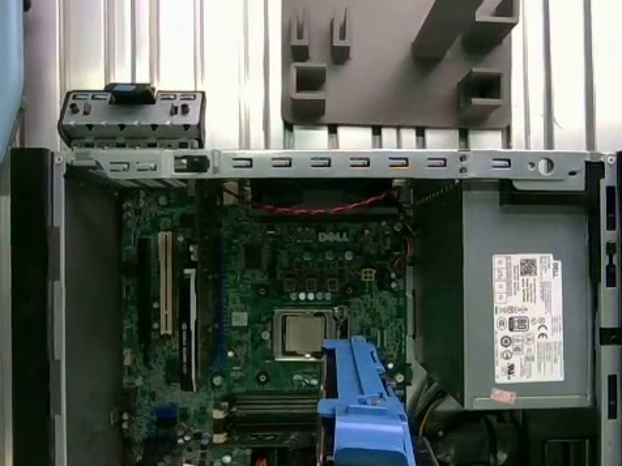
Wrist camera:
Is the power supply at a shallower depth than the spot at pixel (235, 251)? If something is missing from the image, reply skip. yes
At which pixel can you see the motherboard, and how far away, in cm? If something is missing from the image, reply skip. (290, 311), 43.9 cm
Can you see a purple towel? no
